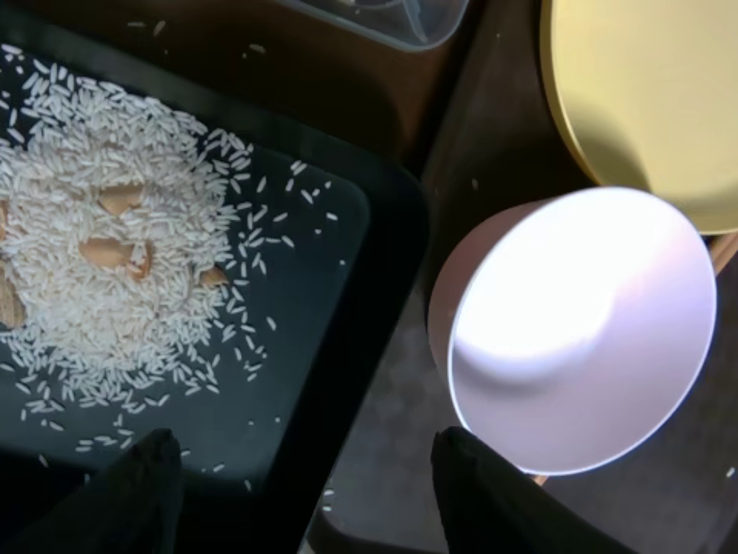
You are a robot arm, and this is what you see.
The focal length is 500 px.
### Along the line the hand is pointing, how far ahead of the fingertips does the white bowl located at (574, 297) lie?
approx. 0.139 m

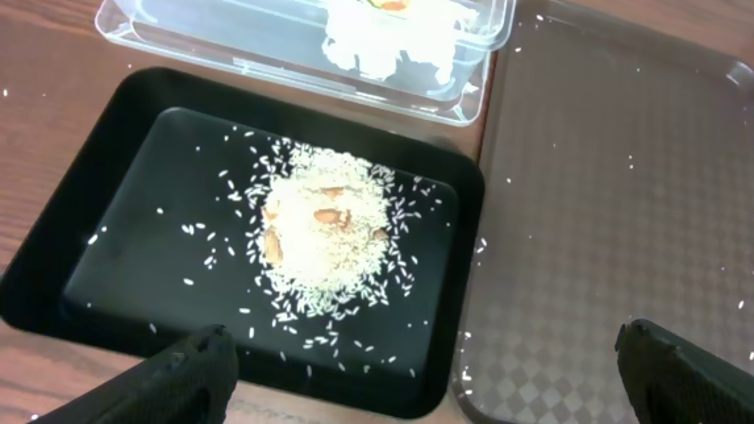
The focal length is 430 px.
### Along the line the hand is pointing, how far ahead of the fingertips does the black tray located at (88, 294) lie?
approx. 0.151 m

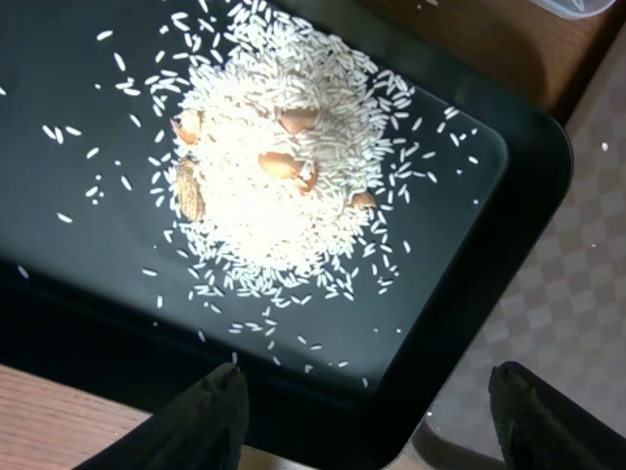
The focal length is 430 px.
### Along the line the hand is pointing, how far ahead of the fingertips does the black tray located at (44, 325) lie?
approx. 0.081 m

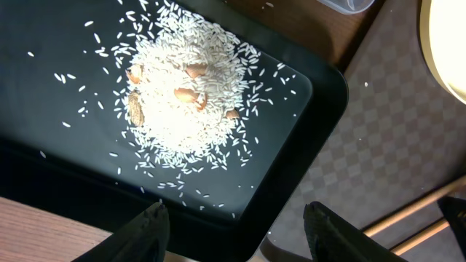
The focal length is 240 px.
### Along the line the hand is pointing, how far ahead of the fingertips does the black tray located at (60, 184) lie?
approx. 0.083 m

